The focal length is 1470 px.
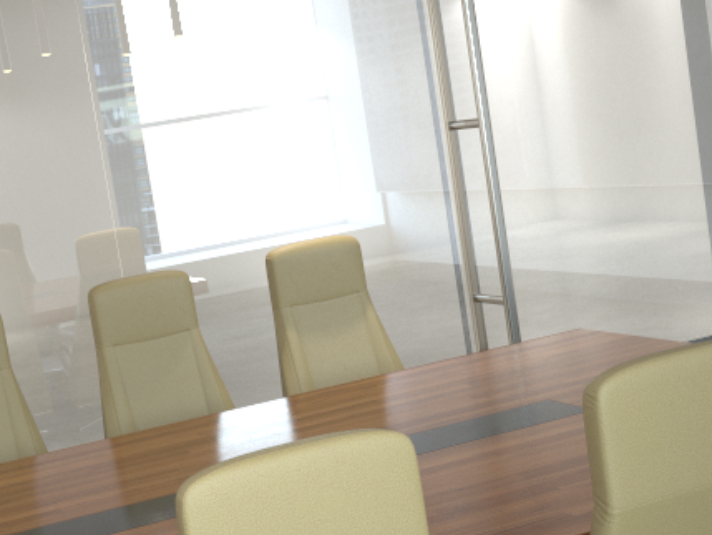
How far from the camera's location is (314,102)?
8.14 metres

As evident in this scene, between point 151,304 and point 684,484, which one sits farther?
point 151,304

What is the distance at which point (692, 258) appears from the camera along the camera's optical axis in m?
9.31

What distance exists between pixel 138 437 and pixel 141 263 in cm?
260

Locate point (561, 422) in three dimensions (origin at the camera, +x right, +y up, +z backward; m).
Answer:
(0.63, -0.48, -4.57)

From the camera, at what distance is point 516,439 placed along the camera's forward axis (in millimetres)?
4437

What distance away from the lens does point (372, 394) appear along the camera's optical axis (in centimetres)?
542

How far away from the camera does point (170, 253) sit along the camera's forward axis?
7.82 metres

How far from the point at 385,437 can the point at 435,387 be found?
2.85m

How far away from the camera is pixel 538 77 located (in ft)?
28.8

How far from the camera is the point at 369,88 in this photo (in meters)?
8.28

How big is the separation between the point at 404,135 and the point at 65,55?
6.54 feet

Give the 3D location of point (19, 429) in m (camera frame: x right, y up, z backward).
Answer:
(-1.31, -0.63, -5.65)

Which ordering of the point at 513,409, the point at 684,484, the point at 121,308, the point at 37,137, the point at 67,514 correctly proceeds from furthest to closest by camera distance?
the point at 37,137
the point at 121,308
the point at 513,409
the point at 67,514
the point at 684,484

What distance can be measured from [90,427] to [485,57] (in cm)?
313

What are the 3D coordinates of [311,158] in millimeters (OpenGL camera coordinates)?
(-251, 600, -8146)

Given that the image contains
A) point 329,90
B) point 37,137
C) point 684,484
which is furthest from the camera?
point 329,90

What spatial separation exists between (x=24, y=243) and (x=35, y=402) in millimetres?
830

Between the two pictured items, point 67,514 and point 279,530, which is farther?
point 67,514

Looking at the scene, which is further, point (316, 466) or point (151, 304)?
point (151, 304)

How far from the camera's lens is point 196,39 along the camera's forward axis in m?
7.84

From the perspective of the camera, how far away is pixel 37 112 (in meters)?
7.48

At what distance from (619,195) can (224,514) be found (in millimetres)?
6948
